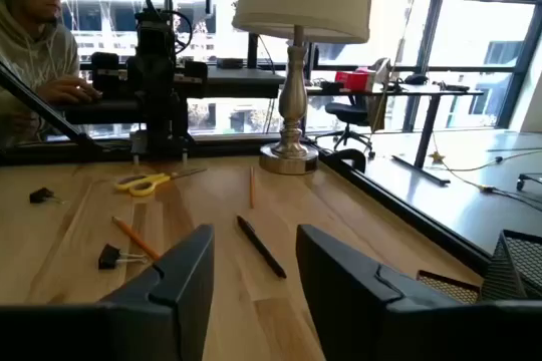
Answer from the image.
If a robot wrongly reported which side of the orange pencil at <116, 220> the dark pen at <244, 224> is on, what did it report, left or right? left
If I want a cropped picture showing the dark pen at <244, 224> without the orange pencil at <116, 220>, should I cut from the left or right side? left
